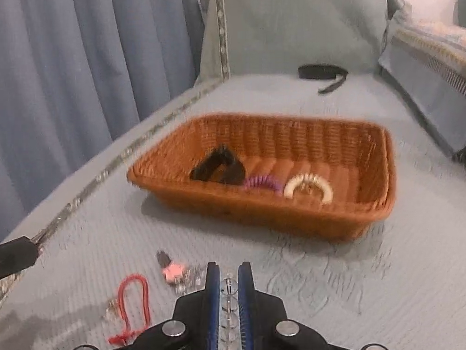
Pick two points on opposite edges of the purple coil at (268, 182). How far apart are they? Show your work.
Physical span ≈ 4.2 cm
Endpoints: (246, 179), (281, 185)
Span in the image = √((281 − 246)² + (185 − 179)²) = 36 px
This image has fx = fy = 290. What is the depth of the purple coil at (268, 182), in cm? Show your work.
Distance from the camera = focal length × physical span ÷ span in the image = 290 × 4.2 ÷ 36 = 33.8 cm
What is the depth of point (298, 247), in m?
0.276
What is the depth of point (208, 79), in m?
1.127
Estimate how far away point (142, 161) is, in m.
0.344
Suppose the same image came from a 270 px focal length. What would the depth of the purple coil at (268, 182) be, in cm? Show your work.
Distance from the camera = focal length × physical span ÷ span in the image = 270 × 4.2 ÷ 36 = 31.5 cm
